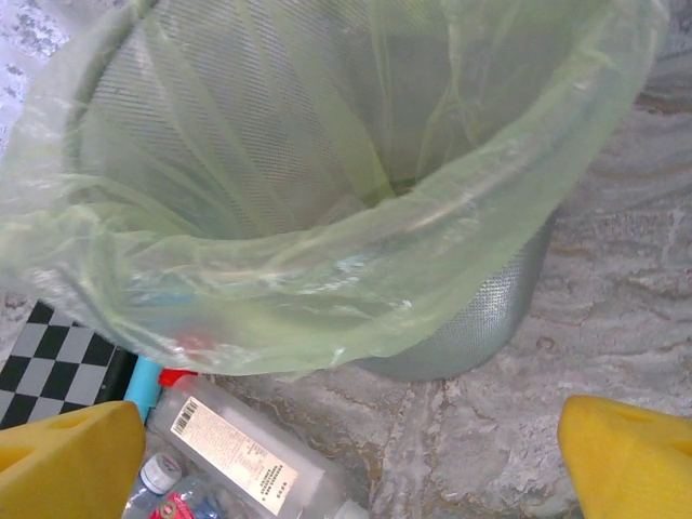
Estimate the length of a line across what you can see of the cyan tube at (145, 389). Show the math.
Real size: about 3.1 cm
Edge pixels: (128, 384), (158, 394)
Size in the image = sqrt((158 - 128)^2 + (394 - 384)^2) = 32 px
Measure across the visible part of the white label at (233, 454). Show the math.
Real size: about 3.2 cm
Edge pixels: (222, 471), (246, 437)
Size in the image = sqrt((246 - 222)^2 + (471 - 437)^2) = 42 px
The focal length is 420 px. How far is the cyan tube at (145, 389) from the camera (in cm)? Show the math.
Depth = focal length * real size / size in the image = 420 * 3.1 / 32 = 40.7 cm
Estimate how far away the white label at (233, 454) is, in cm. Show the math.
Depth = focal length * real size / size in the image = 420 * 3.2 / 42 = 32.0 cm
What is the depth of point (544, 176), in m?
0.117
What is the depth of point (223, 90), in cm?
29.1
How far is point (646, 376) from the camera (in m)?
0.321
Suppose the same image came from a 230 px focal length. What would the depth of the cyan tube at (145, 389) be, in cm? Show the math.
Depth = focal length * real size / size in the image = 230 * 3.1 / 32 = 22.3 cm
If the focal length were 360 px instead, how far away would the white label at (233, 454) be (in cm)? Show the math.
Depth = focal length * real size / size in the image = 360 * 3.2 / 42 = 27.4 cm
